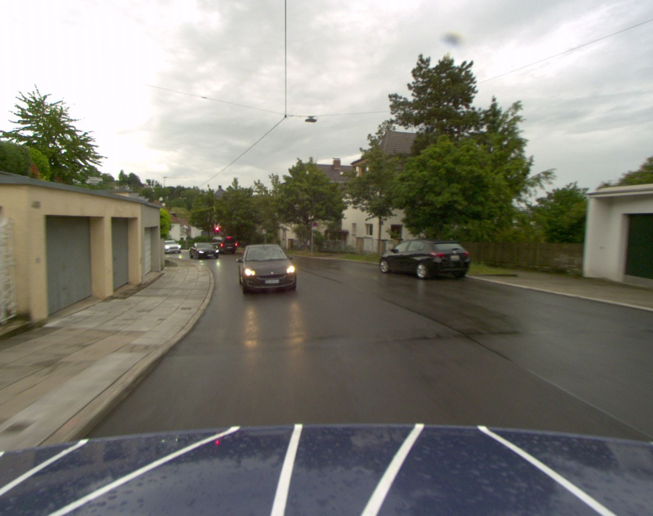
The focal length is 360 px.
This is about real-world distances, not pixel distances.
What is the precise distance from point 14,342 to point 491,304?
9768 mm

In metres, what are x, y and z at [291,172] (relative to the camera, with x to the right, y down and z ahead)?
(-3.40, -7.93, 32.65)

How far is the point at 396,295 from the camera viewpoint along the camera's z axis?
1044cm

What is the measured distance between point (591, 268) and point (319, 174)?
2182 cm

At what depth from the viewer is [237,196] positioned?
143 feet

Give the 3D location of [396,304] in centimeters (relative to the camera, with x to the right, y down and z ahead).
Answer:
(167, 113, 902)

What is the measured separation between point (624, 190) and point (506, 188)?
5966 mm

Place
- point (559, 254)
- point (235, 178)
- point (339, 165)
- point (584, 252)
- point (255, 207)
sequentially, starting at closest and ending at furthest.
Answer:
point (584, 252)
point (559, 254)
point (255, 207)
point (235, 178)
point (339, 165)

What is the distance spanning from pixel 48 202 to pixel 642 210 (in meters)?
16.7

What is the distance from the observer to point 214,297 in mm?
10934

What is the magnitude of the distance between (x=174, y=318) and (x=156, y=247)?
10036mm

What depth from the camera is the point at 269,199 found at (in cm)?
3649

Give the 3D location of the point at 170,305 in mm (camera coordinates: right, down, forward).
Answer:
(-4186, 1259, 9286)

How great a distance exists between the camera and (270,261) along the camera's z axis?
12168 mm

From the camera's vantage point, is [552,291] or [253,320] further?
[552,291]

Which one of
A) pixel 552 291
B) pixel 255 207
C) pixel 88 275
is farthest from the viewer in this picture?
pixel 255 207

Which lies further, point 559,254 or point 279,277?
point 559,254

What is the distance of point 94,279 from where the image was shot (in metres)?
8.90

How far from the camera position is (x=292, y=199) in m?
30.2

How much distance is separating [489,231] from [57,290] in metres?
20.3

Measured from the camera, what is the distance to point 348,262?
24.2 metres

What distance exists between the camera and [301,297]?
10342mm

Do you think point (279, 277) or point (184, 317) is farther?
point (279, 277)
